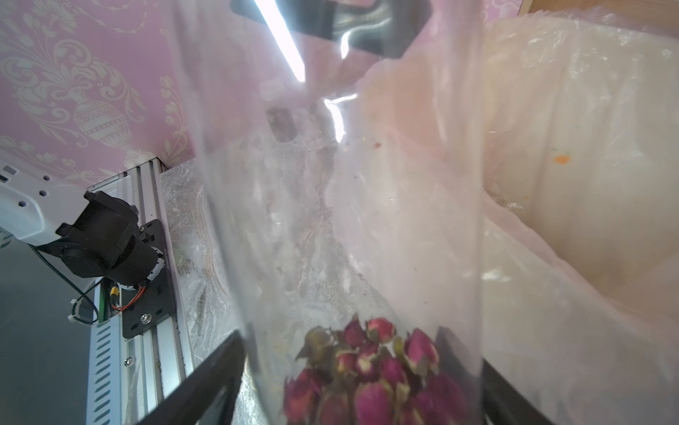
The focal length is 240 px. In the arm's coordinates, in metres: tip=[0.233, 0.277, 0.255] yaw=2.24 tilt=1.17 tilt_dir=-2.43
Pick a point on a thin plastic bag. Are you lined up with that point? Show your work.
Thin plastic bag: at (583, 80)
Where the gripper would land, going straight down: (360, 398)
Gap right in the image: about 0.198 m
Gap up in the image: about 0.180 m
Image right, in the arm's axes = (cos(yaw), sin(yaw)) = (cos(2.24), sin(2.24)) = (-0.620, 0.784)
Image up, in the arm's axes = (-sin(yaw), cos(yaw)) = (-0.784, -0.620)
Move = gap right * image right + gap up * image up = 0.198 * (-0.620, 0.784) + 0.180 * (-0.784, -0.620) = (-0.264, 0.044) m
Goal = tip + move = (0.233, 0.277) + (-0.264, 0.044) = (-0.031, 0.321) m
Length of the move = sqrt((-0.264)^2 + 0.044^2) = 0.268 m
Lined up (within 0.02 m)? 0.268 >= 0.02, so no
